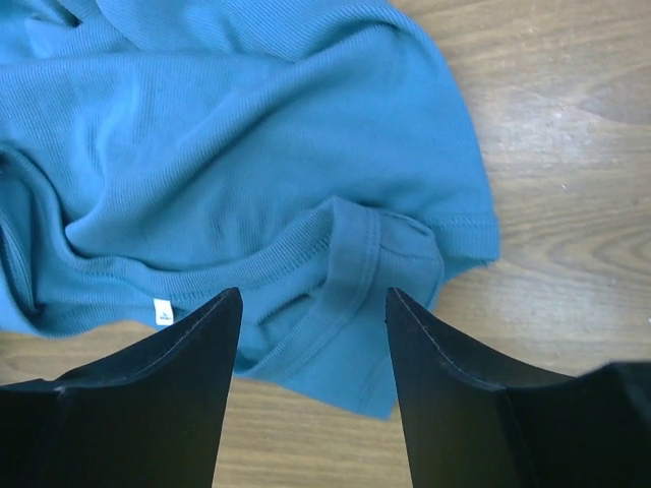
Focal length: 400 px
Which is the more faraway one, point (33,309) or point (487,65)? point (33,309)
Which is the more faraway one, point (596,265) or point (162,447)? point (596,265)
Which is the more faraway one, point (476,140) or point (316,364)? point (316,364)
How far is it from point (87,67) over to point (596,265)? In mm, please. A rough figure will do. 262
